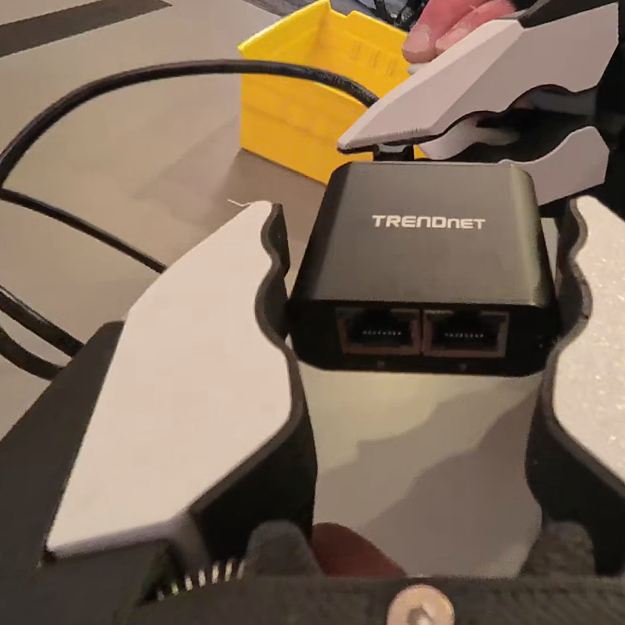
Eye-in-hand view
**Tell me the distance between the camera and point column 489, row 529. Use cm. A rough figure will do.**
33

**the depth at point column 239, row 173 (cm)? A rough figure will do.**
51

**If you measured from the camera, would point column 400, row 69 or point column 206, row 413 be closer?**
point column 206, row 413

